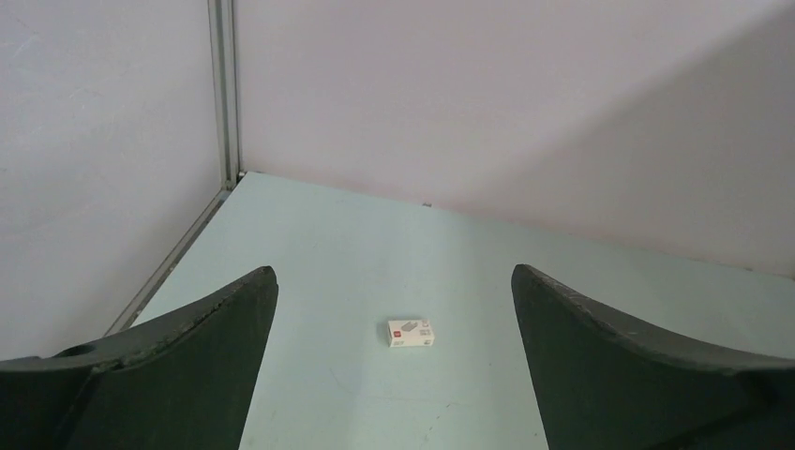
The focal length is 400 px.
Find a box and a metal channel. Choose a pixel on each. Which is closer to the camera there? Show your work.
Box: at (410, 332), depth ≈ 50.1 cm
Metal channel: at (227, 70), depth ≈ 63.3 cm
Compare the depths: 50.1 < 63.3
Closer to the camera: box
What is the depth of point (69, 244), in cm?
39.2
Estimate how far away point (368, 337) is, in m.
0.498
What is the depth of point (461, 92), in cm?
65.3
